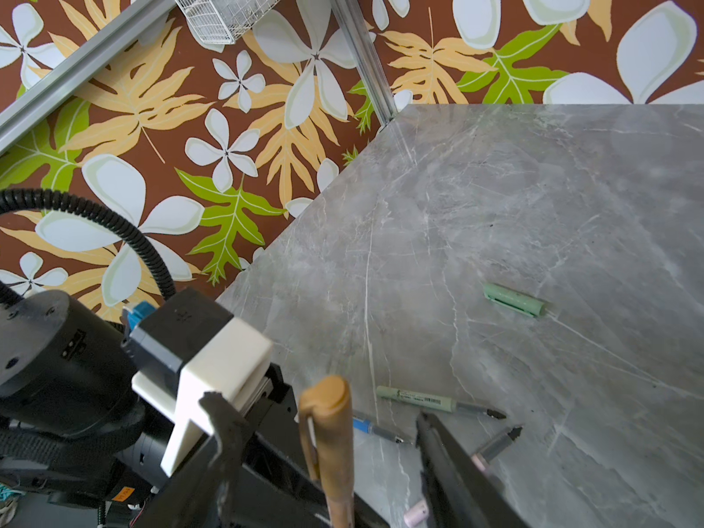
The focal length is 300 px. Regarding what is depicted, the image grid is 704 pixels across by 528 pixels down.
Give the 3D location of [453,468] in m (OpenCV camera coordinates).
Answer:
(0.023, 0.045, 0.072)

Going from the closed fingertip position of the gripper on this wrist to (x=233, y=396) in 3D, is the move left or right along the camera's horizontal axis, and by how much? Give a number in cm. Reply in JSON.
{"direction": "left", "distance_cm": 3.3}

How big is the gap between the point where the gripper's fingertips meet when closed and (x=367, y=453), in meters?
0.253

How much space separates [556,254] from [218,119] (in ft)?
1.924

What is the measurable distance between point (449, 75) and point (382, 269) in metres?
0.392

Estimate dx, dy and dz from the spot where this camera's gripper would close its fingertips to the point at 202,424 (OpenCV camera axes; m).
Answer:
(-0.048, 0.007, 0.015)

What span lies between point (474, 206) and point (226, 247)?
51.2cm

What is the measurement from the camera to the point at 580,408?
0.845 feet

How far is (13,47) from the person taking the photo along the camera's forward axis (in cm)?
37.4

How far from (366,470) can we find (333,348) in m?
0.140

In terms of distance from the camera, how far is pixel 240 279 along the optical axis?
0.623 m

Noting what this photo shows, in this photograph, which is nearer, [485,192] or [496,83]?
[485,192]

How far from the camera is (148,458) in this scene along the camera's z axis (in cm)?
16.6

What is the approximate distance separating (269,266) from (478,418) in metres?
0.442

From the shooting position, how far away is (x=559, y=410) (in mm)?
263

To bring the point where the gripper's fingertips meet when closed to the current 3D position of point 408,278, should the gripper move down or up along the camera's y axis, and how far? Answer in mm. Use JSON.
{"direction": "up", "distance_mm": 32}

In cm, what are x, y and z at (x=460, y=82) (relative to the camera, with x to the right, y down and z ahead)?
(19.8, -31.8, 57.3)

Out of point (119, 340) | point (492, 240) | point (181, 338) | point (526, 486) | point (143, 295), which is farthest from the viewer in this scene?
point (143, 295)

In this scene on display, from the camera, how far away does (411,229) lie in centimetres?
46.5

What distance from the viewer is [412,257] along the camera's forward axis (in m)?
0.431

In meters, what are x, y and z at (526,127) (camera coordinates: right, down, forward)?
(0.262, -0.195, 0.477)

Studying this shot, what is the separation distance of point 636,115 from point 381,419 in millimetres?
463

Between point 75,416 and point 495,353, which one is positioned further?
point 495,353

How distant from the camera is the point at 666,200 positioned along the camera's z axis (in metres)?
0.323

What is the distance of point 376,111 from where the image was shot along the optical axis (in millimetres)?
755

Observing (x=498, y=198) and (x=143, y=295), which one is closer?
(x=498, y=198)

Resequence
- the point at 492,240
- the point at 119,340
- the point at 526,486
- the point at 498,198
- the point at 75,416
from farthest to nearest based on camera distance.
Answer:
the point at 498,198 > the point at 492,240 > the point at 526,486 > the point at 119,340 > the point at 75,416
